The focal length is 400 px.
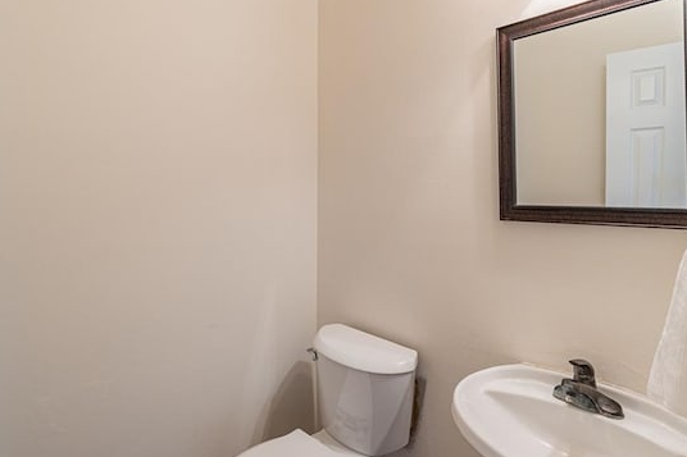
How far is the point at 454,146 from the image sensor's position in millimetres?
1260

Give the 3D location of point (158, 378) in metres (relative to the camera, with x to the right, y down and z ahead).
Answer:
(-0.63, 0.51, 1.37)

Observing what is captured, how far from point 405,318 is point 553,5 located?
1.04 meters

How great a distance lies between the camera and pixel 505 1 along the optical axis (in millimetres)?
1127

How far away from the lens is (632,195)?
91cm

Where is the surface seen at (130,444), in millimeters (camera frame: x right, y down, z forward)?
(-702, 713, 1323)

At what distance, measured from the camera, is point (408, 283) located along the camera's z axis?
4.63ft

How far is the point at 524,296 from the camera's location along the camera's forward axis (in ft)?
3.66

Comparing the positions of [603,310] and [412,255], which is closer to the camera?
[603,310]

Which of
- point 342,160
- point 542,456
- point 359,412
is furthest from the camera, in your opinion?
point 342,160

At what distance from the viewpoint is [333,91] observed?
1.67m

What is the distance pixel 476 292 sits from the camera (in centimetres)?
122

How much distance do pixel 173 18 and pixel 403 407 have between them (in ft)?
4.95

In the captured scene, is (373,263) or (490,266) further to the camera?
(373,263)

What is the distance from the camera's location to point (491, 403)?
99 cm

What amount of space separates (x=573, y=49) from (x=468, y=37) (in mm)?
319

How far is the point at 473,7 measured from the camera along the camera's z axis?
3.94 feet

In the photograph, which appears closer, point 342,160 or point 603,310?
point 603,310

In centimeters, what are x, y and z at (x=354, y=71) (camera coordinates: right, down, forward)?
(4, -63, 158)

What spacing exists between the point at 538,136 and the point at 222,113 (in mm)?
1064

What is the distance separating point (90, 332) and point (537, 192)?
138cm

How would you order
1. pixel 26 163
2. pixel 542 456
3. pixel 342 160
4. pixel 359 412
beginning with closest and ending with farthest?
pixel 542 456, pixel 26 163, pixel 359 412, pixel 342 160

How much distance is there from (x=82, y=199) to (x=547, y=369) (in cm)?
141
